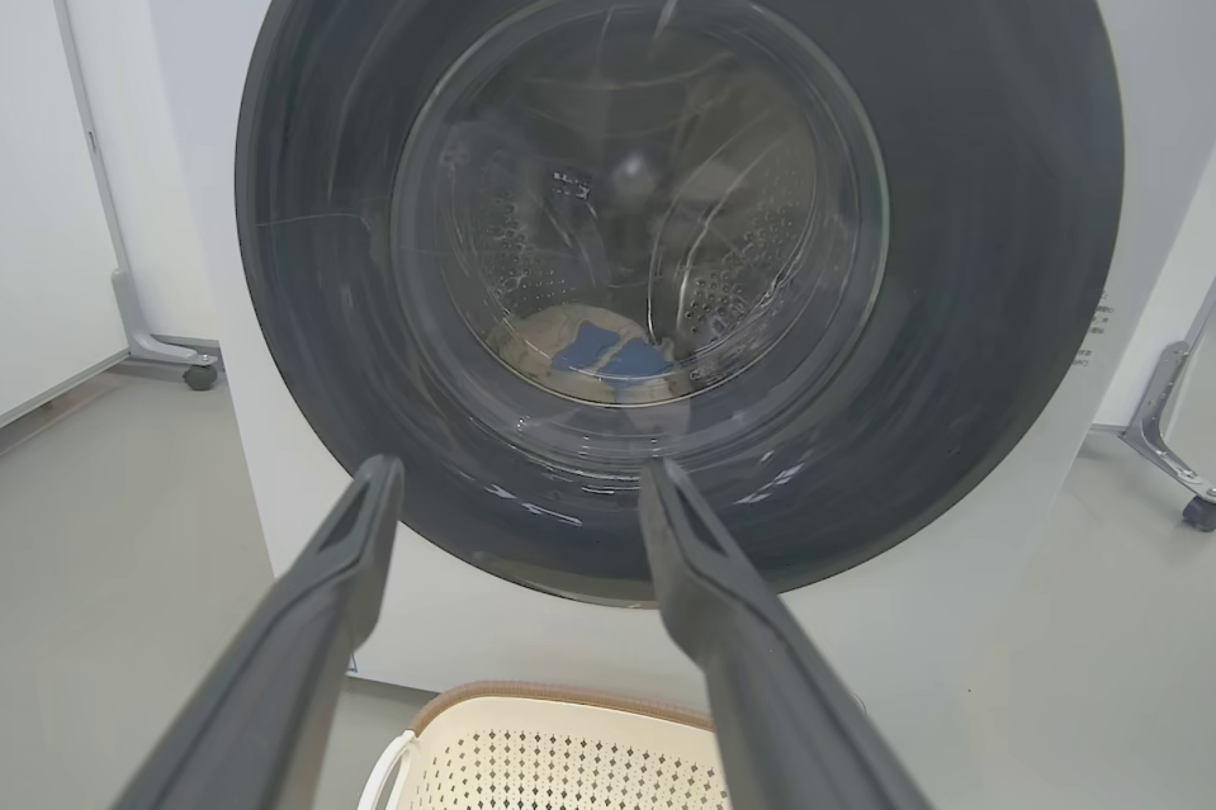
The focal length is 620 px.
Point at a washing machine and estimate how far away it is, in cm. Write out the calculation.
Pixel: (653, 200)
Edge pixels: (222, 334), (1126, 334)
Size in pixels = 1126 − 222 = 904 px
Actual size ≈ 56.8 cm
Depth = focal length × actual size ÷ size in pixels = 620 × 56.8 ÷ 904 = 39.0 cm
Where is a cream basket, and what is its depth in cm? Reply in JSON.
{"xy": [540, 768], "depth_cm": 50.6}
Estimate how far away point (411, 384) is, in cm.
43.6
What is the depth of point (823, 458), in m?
0.380
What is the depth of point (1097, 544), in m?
0.863
